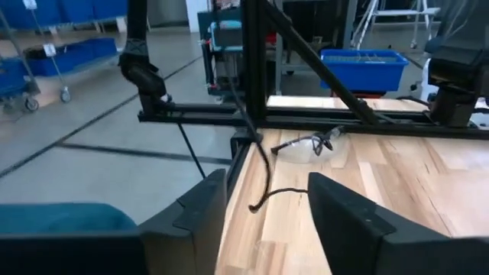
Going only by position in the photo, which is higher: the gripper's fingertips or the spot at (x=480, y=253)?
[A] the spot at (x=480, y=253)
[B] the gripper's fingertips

[B] the gripper's fingertips

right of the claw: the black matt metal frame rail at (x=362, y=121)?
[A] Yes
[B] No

[A] Yes

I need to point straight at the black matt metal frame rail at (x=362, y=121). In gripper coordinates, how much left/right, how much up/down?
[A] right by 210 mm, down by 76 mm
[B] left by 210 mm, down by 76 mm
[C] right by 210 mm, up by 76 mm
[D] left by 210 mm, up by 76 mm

[A] right by 210 mm, down by 76 mm

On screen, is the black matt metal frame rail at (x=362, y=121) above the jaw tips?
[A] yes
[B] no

[A] yes

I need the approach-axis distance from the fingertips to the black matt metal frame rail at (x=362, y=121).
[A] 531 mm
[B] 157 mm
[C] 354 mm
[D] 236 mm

[C] 354 mm

